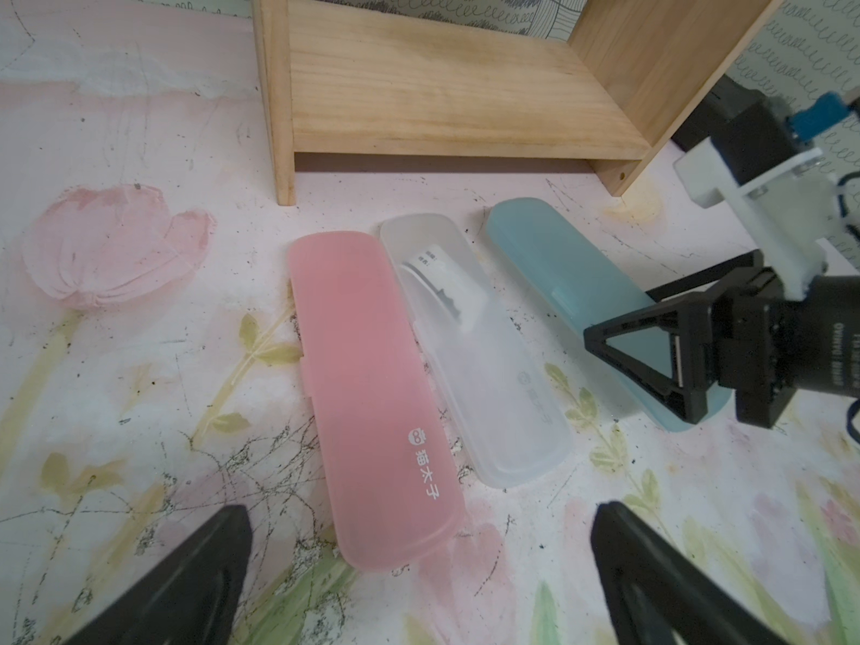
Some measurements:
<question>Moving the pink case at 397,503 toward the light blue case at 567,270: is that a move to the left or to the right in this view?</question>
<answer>right</answer>
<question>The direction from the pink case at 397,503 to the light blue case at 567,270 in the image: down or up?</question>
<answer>up</answer>
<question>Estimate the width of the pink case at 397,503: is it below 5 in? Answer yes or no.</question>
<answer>yes</answer>
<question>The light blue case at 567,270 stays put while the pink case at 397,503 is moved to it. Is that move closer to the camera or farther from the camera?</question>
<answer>farther</answer>
